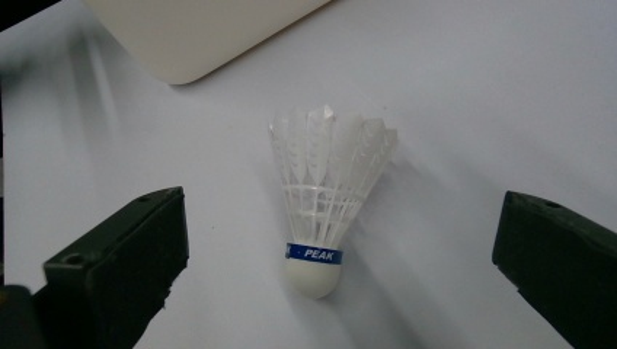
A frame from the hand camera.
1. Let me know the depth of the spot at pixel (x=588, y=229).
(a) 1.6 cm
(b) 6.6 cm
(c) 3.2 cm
(b)
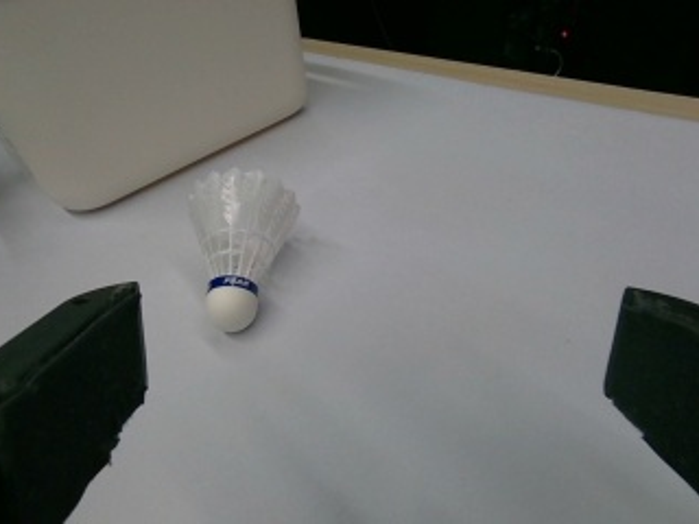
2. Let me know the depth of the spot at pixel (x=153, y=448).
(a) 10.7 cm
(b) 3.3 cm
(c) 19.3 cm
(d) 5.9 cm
(c)
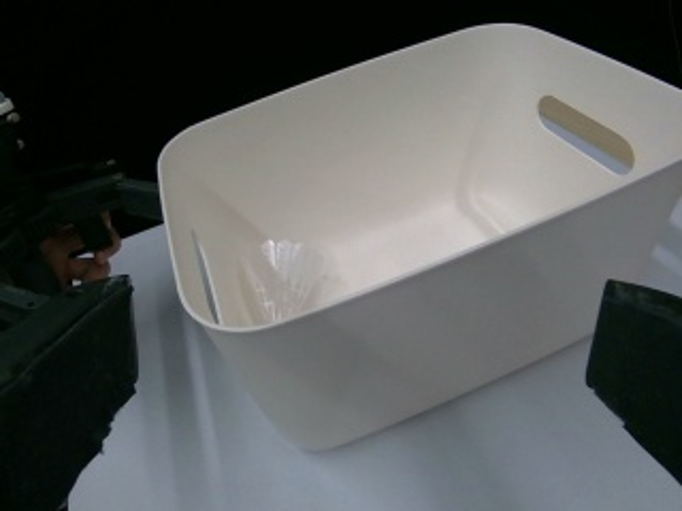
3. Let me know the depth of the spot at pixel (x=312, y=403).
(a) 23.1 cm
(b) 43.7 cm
(a)
